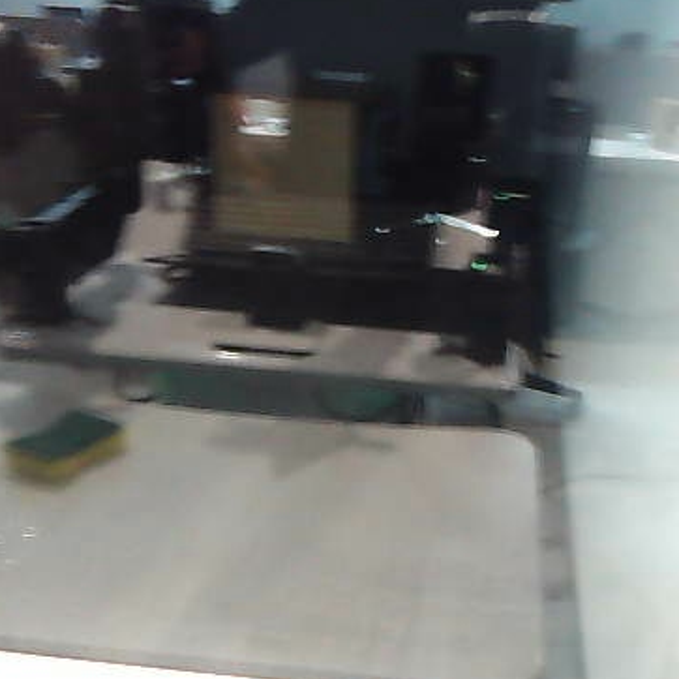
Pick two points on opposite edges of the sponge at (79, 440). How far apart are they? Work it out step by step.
True span ≈ 12.0 cm
Opposite edges: (14, 472), (115, 423)
Apparent span = sqrt((115 - 14)^2 + (472 - 423)^2) = 112 px
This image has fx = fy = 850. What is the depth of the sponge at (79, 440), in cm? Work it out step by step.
Depth = focal length * true span / apparent span = 850 * 12.0 / 112 = 91.1 cm
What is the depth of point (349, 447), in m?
0.979
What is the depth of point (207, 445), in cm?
96.0
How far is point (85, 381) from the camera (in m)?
1.095
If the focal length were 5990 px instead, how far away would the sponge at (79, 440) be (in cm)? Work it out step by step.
Depth = focal length * true span / apparent span = 5990 * 12.0 / 112 = 641.8 cm
